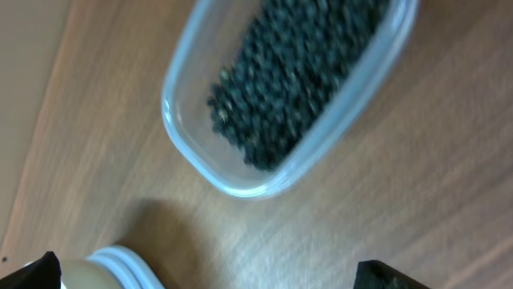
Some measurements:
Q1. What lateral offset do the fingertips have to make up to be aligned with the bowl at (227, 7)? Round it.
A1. Right: 1 cm.

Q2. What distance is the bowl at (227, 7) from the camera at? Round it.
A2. 21 cm.

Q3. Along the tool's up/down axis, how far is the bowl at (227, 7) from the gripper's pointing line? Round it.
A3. Up: 8 cm.

